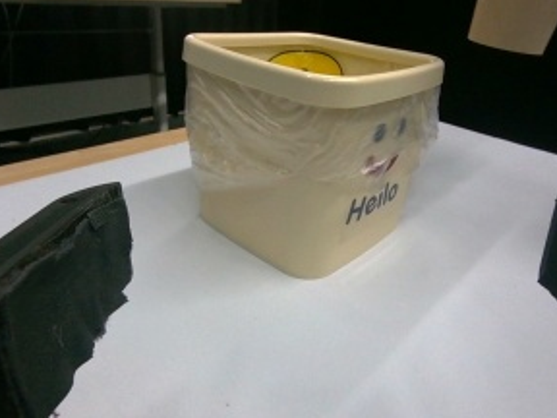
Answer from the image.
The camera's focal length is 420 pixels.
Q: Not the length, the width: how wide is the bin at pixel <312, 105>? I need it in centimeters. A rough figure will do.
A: 18 cm
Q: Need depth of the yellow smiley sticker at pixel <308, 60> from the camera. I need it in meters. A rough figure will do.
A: 0.40 m
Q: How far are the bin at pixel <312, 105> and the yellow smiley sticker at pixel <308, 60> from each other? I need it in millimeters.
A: 172 mm
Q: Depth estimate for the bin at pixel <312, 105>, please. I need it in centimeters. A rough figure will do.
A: 25 cm
